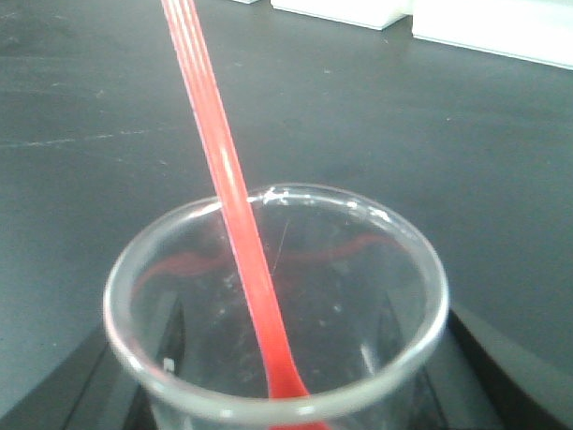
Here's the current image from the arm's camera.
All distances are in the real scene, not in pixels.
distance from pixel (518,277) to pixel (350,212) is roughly 11.4cm
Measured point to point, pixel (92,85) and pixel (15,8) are 24.4cm apart.
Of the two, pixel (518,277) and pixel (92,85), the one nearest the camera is pixel (518,277).
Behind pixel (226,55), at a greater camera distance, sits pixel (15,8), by 9.8cm.
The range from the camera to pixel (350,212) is 11.0cm.
